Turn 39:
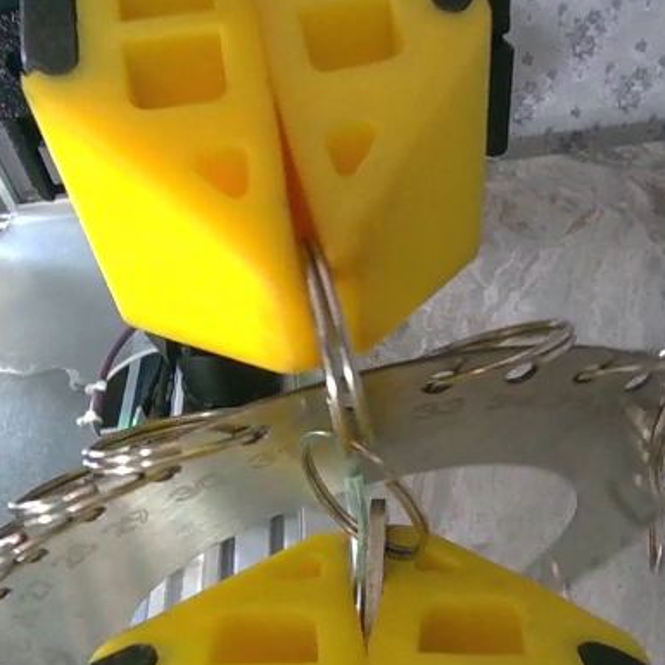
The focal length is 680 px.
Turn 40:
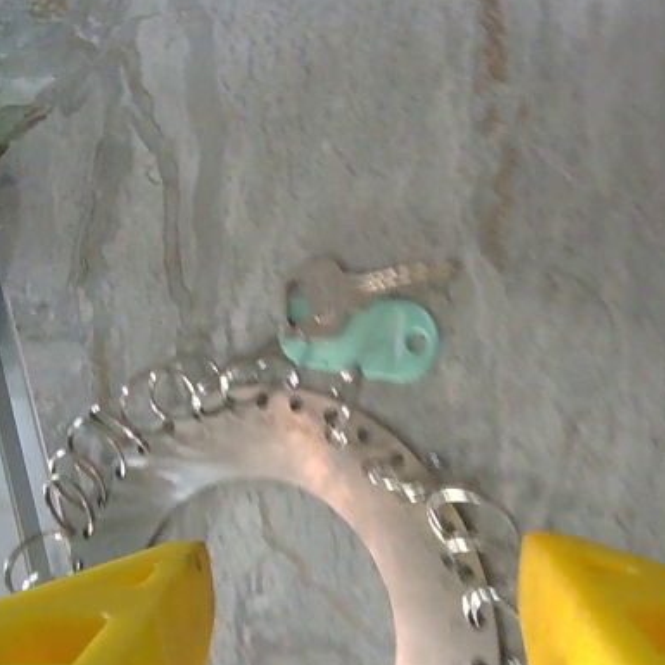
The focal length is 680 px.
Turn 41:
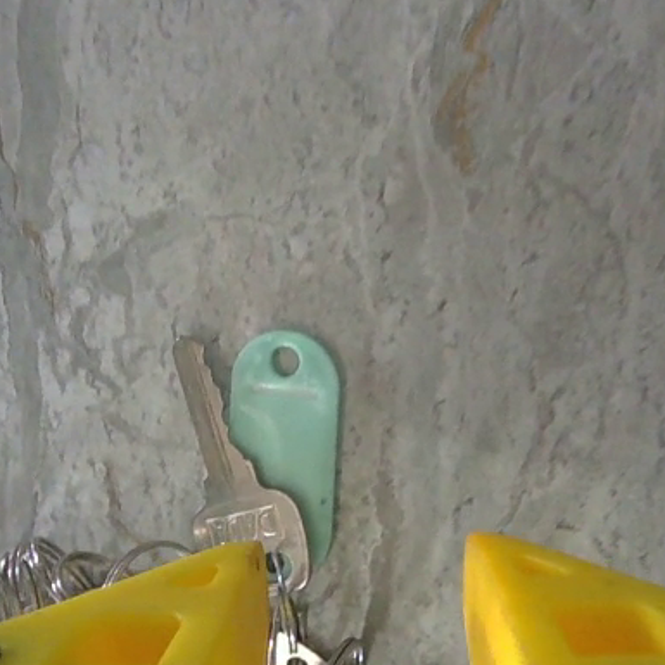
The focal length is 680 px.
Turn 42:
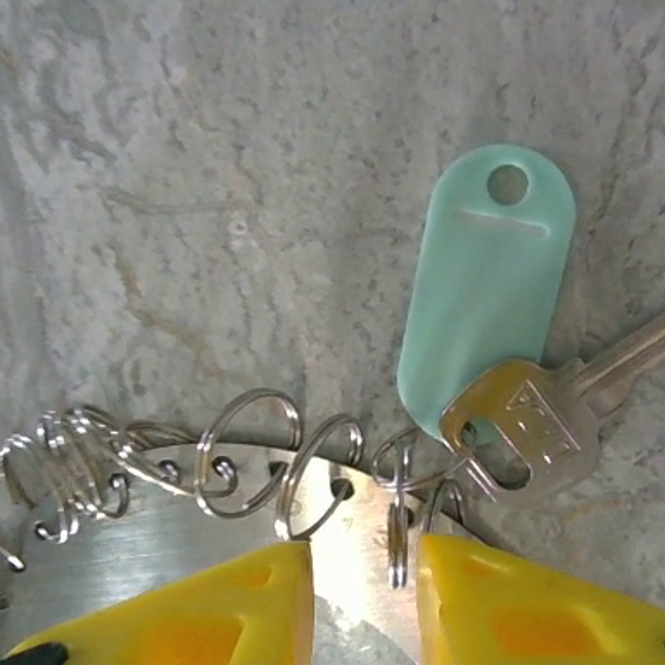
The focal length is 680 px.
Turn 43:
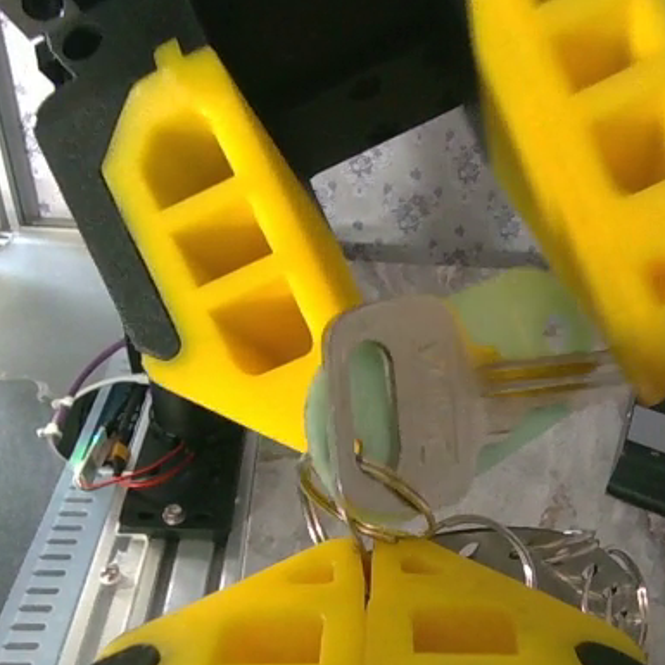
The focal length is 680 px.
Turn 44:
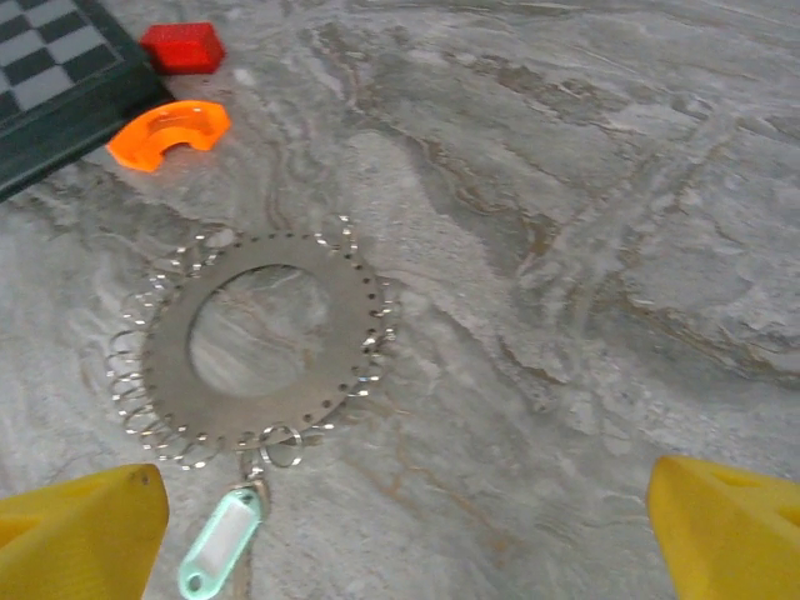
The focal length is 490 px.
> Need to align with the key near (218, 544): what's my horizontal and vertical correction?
Left: 3.3in, down: 4.8in
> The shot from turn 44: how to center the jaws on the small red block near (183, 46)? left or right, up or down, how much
Left: 7.2in, up: 3.6in
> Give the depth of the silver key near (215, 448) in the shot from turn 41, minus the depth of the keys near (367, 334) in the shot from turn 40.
-2.3in
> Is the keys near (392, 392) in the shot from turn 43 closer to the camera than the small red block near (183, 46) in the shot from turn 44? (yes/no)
Yes
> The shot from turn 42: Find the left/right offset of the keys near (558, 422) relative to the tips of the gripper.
Right: 1.2in
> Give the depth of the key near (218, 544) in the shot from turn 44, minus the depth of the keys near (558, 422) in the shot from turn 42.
4.4in
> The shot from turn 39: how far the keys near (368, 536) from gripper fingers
Approx. 0.7in
